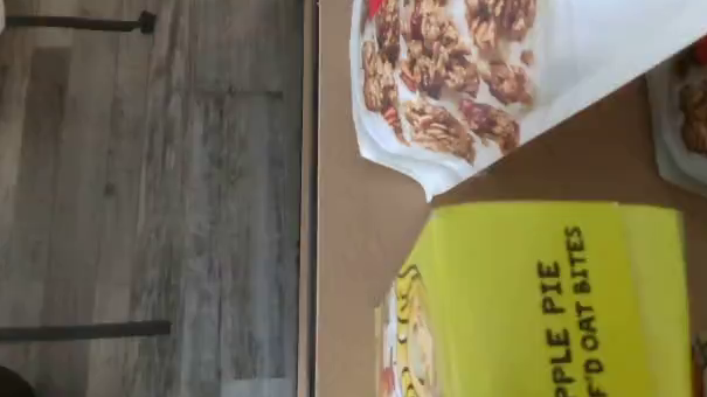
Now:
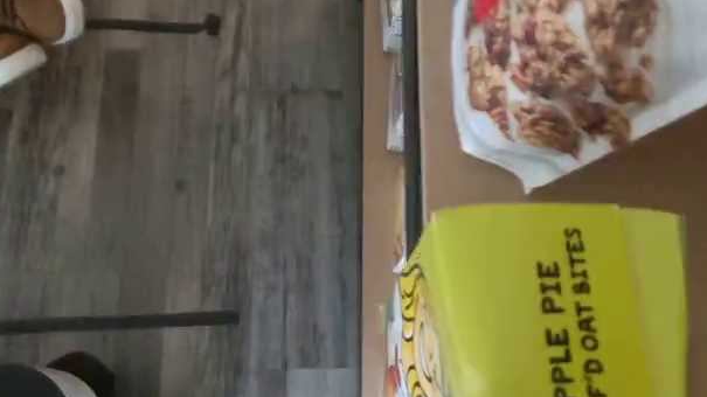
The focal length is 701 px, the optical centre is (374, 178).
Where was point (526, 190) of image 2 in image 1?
[427, 198]
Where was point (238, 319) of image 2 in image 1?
[170, 329]
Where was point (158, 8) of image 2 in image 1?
[89, 4]
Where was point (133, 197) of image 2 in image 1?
[59, 202]
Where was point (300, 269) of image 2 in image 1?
[237, 276]
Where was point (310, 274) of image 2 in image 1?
[246, 282]
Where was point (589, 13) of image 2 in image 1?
[470, 4]
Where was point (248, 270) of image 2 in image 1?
[181, 277]
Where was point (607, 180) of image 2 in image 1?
[514, 187]
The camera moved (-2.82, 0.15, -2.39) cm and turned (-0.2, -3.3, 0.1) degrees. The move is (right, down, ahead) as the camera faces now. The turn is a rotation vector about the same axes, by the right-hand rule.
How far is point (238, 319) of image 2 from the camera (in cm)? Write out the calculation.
Match in image 1: (170, 329)
Lens distortion: small
Without the rotation = (170, 329) rotated by (0.2, 3.3, -0.1) degrees = (214, 325)
Parallax in x = 214 - 238 = -24 px
Pixels from centre = 214 - 374 = -160 px
Depth = (focal length × move right - pixels from centre × move ahead) / parallax = (701 × (-2.82) - (-160) × (-2.39)) / (-24) = (-1976.82 - 382.4) / (-24) = -2359.22 / (-24) = 98.3 cm
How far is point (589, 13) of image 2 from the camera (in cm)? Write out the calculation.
Match in image 1: (470, 4)
Lens distortion: small
Without the rotation = (470, 4) rotated by (0.2, 3.3, -0.1) degrees = (511, 0)
Parallax in x = 511 - 589 = -78 px
Pixels from centre = 511 - 374 = 137 px
Depth = (focal length × move right - pixels from centre × move ahead) / parallax = (701 × (-2.82) - 137 × (-2.39)) / (-78) = (-1976.82 - (-327.43)) / (-78) = -1649.39 / (-78) = 21.1 cm
